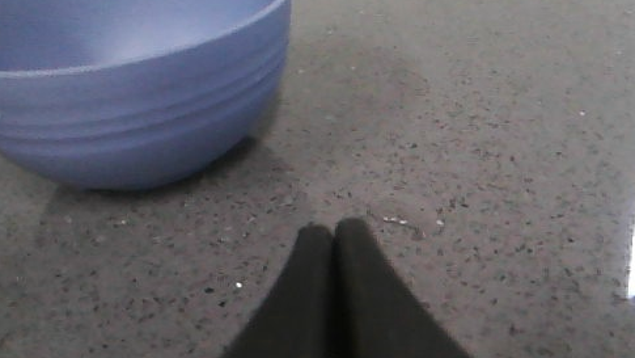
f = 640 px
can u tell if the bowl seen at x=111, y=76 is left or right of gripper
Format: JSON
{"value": "left"}
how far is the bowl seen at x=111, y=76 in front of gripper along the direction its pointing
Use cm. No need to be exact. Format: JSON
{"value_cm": 10}
